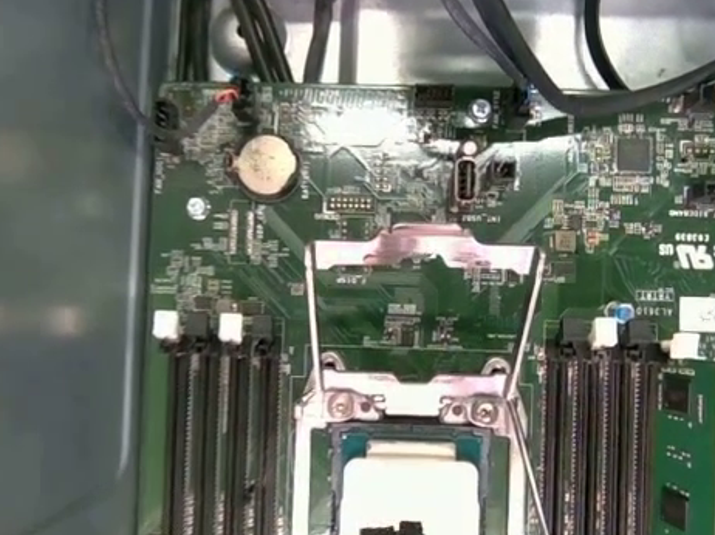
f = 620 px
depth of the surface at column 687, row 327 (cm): 20
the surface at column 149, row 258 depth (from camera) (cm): 21
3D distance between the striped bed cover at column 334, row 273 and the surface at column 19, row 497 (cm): not found
